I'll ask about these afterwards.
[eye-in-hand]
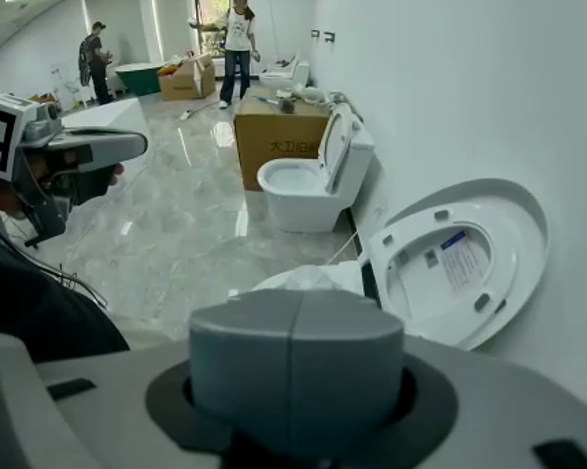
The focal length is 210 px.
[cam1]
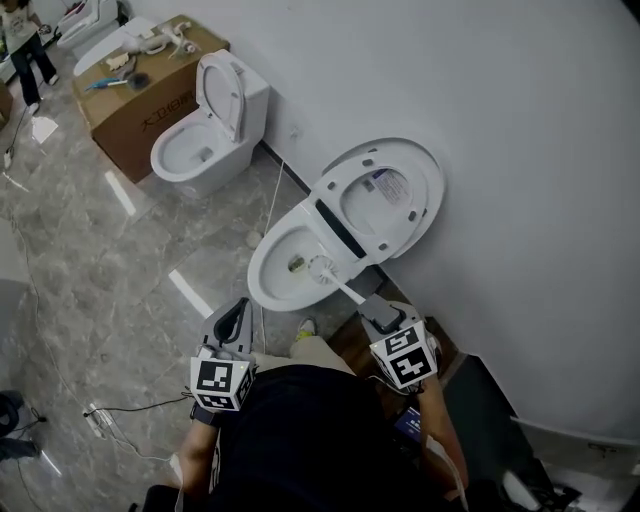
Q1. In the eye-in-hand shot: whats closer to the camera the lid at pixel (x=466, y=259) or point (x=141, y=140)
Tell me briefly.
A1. Point (x=141, y=140), I think.

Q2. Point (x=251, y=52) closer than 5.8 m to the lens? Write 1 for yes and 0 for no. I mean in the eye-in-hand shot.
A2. 1

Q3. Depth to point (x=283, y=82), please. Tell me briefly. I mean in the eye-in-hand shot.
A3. Estimated at 2.61 m.

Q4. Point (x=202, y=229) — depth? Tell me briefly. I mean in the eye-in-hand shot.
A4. Looks like 1.39 m.

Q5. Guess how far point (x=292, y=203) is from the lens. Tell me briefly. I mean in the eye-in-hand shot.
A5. It's roughly 1.17 m from the lens.

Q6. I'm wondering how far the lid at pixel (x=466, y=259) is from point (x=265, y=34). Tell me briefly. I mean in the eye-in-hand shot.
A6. Estimated: 4.74 m.

